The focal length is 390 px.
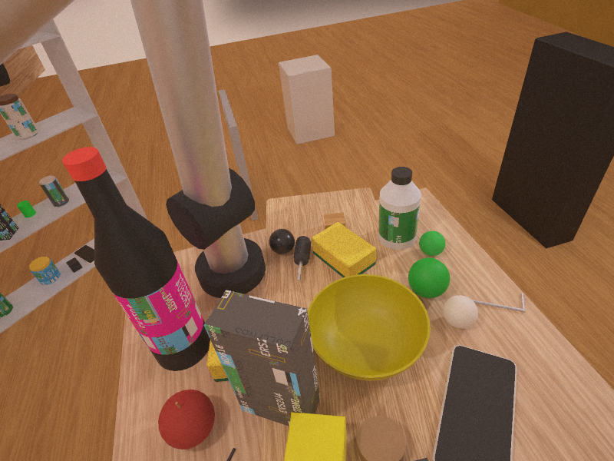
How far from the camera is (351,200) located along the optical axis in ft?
2.457

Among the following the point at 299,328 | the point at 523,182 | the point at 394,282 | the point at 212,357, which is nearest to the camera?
the point at 299,328

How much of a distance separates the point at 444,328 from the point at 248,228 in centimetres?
150.1

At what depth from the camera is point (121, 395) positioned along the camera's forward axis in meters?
0.496

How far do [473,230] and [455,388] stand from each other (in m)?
1.464

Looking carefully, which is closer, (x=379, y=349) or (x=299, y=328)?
(x=299, y=328)

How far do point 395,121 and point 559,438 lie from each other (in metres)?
2.434

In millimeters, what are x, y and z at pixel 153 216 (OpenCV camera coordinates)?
(-822, -76, 2092)

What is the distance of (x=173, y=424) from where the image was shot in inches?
16.14

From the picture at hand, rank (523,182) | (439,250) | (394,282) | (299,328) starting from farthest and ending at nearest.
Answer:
1. (523,182)
2. (439,250)
3. (394,282)
4. (299,328)

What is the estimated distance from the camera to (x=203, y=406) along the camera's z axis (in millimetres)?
427

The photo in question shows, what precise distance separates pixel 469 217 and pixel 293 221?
1.382 m

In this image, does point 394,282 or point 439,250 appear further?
point 439,250

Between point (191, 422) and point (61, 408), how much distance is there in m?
1.223

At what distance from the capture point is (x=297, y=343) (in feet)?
1.126

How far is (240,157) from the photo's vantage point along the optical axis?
5.703ft

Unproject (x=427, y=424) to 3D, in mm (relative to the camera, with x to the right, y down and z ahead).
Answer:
(134, 215, 434)

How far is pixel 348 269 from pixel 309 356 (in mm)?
208

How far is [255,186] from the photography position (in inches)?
87.11

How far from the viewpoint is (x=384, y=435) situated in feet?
1.348

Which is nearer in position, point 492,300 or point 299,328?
point 299,328

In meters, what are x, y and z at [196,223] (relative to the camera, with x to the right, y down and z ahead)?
(-0.140, -0.009, 0.494)

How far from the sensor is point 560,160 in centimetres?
146.4
